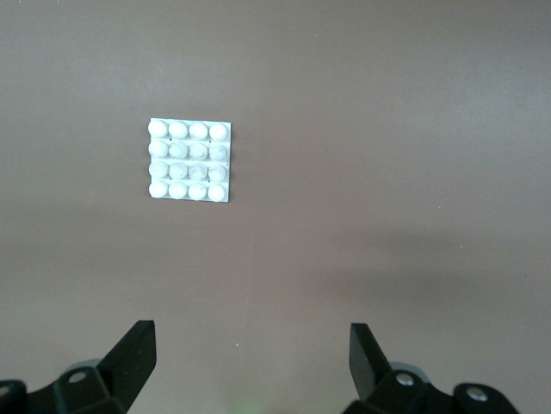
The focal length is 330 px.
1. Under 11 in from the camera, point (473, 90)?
no
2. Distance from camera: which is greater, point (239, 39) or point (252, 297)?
point (252, 297)
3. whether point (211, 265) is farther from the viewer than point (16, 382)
yes
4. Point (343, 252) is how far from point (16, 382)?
about 18.6 in
